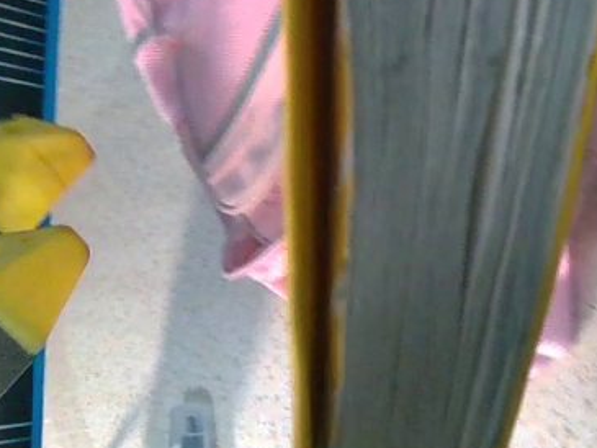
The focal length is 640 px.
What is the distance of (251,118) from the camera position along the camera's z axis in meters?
0.337

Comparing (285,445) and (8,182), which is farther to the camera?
(285,445)

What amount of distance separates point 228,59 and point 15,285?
18.7 cm

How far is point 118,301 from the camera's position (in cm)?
62.8

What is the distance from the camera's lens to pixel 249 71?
1.106 ft

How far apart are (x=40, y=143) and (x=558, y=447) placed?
257 mm

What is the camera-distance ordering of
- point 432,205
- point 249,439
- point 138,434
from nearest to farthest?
point 432,205, point 249,439, point 138,434

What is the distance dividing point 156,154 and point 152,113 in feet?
0.130

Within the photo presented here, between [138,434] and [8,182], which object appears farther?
[138,434]

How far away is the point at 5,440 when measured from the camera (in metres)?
0.818

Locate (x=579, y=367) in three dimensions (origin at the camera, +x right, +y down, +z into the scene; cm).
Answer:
(11.9, 6.1, 25.8)

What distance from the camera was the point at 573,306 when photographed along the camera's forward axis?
0.262 metres

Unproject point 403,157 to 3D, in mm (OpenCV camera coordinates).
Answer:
(8, -5, 47)

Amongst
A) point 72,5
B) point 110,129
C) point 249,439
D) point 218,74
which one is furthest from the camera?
point 72,5

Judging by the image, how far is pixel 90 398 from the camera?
0.665 metres

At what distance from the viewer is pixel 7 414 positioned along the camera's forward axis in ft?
2.693

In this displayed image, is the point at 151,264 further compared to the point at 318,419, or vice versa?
the point at 151,264

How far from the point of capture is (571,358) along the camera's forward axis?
0.262m

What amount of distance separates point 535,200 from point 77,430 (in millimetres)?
723

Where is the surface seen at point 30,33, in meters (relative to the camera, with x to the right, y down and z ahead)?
(-0.340, -0.243, 0.869)

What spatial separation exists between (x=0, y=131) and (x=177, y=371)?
0.291 meters

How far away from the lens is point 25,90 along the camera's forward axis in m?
0.861

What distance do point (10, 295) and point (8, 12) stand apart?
75.6 centimetres
